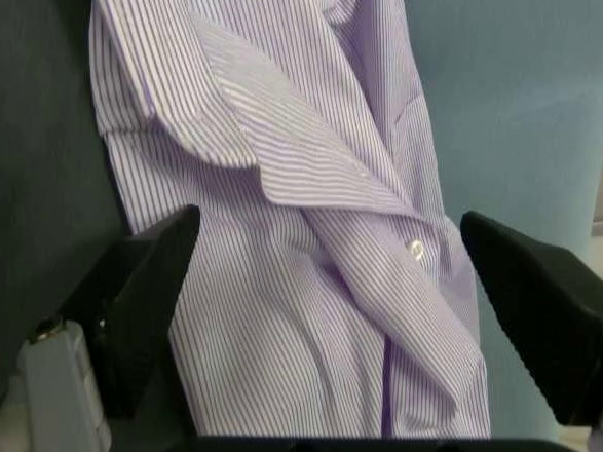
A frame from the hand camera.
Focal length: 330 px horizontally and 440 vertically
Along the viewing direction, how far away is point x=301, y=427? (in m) 0.147 metres
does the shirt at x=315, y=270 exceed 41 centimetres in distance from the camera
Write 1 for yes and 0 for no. 0
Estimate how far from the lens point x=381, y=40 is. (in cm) 22.4 centimetres
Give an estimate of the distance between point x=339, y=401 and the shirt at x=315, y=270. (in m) 0.047 metres
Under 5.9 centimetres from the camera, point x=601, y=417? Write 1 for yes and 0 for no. 0
